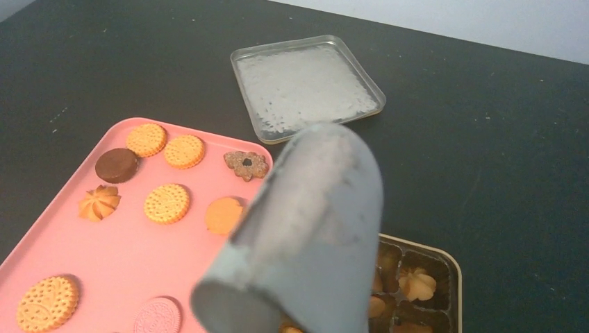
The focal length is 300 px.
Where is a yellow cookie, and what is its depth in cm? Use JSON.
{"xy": [146, 138], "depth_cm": 37.4}
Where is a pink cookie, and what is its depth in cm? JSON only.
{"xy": [158, 316], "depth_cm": 26.9}
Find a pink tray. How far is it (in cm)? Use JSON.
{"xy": [135, 260], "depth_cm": 30.1}
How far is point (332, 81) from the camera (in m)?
0.446
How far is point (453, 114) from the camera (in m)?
0.417
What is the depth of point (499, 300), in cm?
28.4
